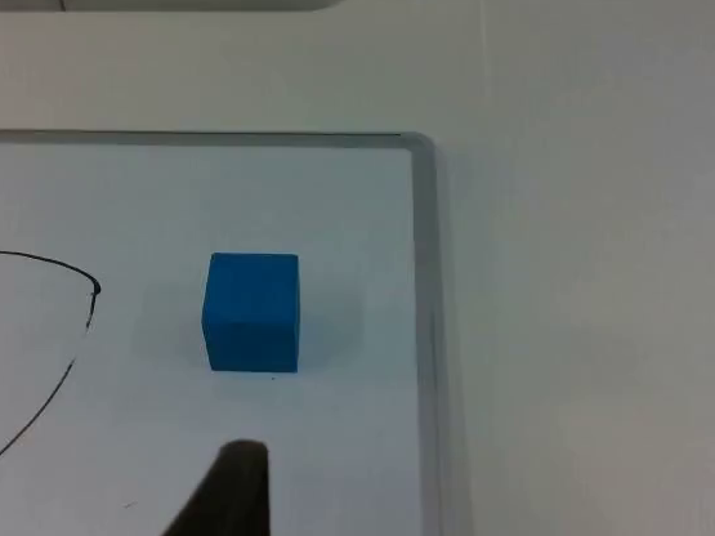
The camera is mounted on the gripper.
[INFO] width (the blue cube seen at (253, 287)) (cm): 5.2
